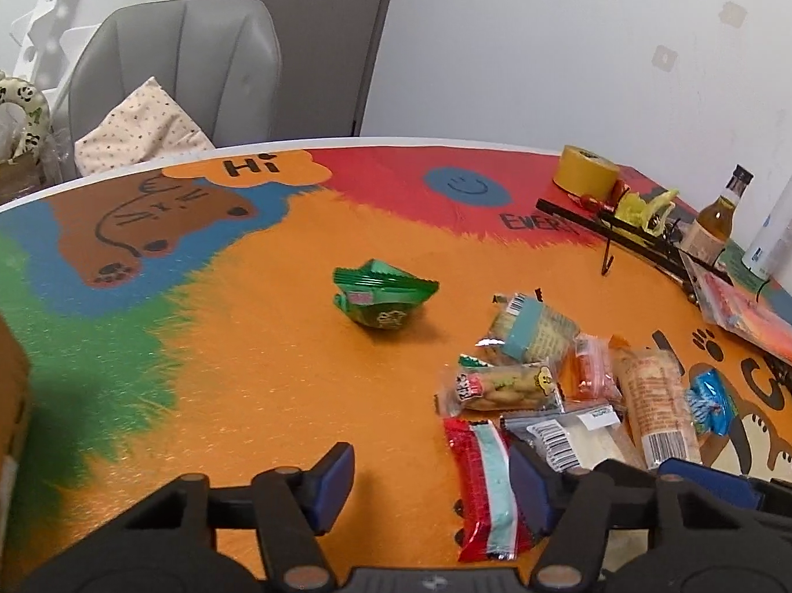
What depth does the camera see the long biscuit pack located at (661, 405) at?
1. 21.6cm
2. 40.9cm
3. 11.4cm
1.
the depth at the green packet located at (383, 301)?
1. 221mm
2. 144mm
1.
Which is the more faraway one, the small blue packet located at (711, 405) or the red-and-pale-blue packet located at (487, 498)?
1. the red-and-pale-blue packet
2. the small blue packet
2.
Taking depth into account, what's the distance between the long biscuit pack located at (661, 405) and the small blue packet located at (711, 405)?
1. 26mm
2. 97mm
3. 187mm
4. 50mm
4.
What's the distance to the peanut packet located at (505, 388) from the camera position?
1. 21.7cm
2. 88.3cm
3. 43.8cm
1.
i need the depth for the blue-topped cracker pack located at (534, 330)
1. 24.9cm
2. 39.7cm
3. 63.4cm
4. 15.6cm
1.
